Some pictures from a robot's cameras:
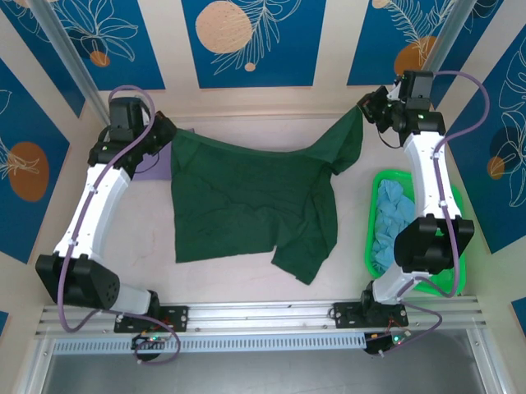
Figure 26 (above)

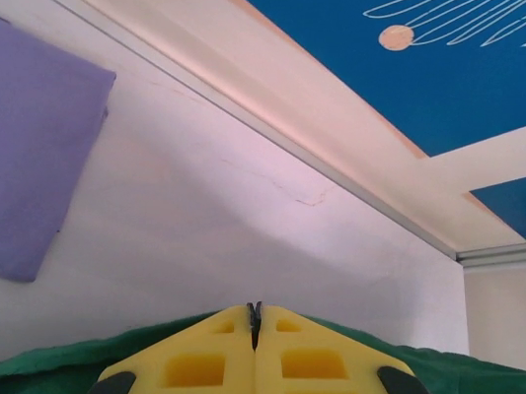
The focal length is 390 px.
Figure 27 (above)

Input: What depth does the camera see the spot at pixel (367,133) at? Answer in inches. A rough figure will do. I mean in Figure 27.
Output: 23
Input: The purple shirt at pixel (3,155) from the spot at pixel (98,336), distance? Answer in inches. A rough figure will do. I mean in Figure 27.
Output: 7
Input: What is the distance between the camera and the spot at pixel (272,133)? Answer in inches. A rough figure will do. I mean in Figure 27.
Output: 23
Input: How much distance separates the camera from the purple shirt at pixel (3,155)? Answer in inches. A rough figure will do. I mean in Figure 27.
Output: 13
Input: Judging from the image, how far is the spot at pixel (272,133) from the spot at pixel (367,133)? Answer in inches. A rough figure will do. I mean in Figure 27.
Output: 6
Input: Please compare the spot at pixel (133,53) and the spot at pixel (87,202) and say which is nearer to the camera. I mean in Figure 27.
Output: spot at pixel (87,202)
